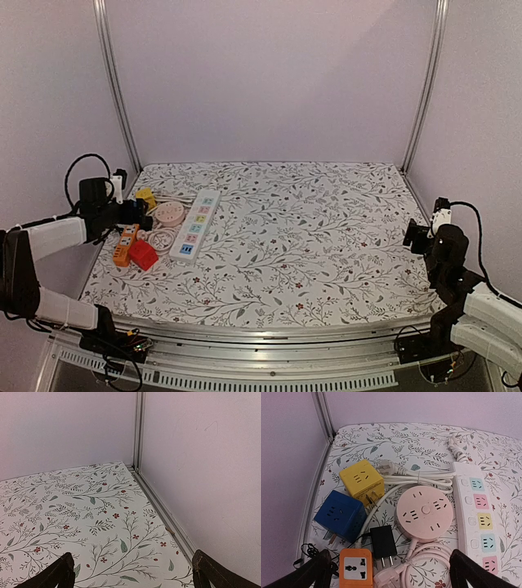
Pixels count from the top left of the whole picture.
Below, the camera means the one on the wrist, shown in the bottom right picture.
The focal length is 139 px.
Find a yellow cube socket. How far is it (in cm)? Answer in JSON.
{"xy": [360, 479], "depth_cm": 22.3}
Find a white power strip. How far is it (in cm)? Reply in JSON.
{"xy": [479, 515], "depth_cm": 22.1}
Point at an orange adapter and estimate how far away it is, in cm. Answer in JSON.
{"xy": [355, 568], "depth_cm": 17.2}
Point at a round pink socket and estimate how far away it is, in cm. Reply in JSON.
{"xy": [425, 512], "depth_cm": 22.4}
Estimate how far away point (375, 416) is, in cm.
41.0
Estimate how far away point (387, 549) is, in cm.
19.6
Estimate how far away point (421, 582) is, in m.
0.18
